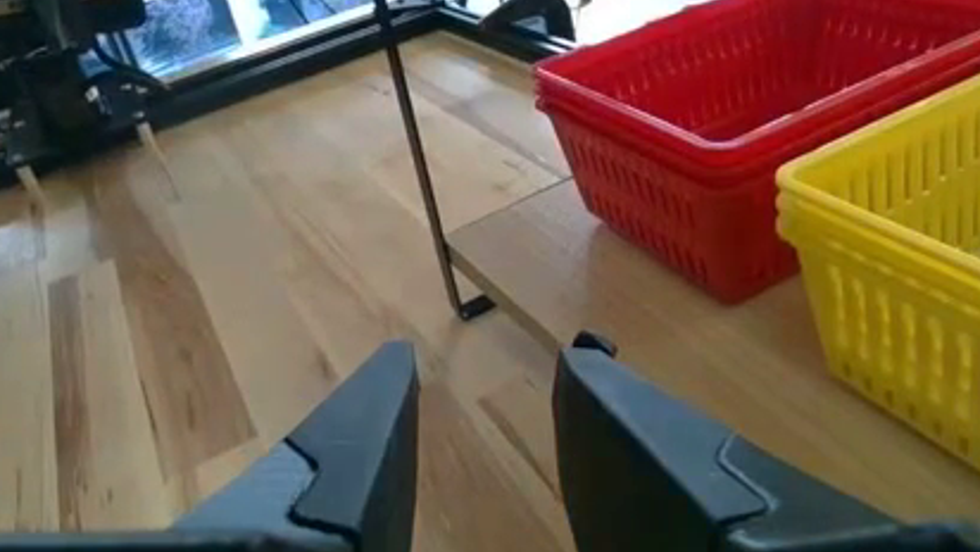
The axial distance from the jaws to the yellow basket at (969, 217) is 5.5 in.
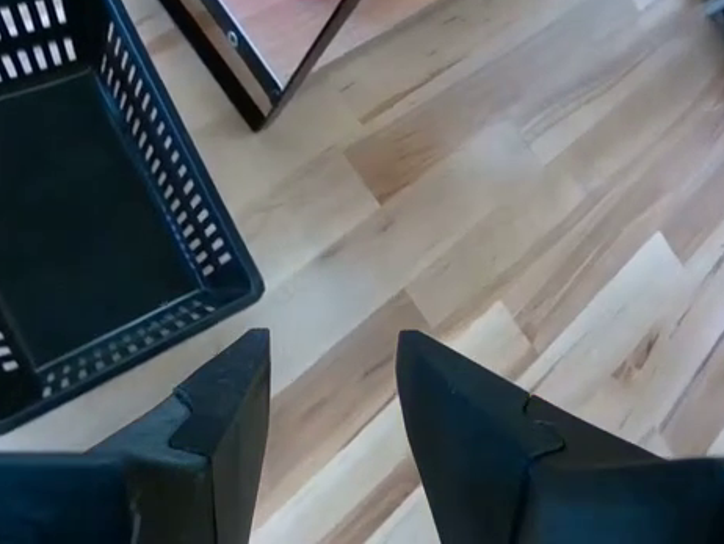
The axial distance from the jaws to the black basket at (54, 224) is 5.1 in.
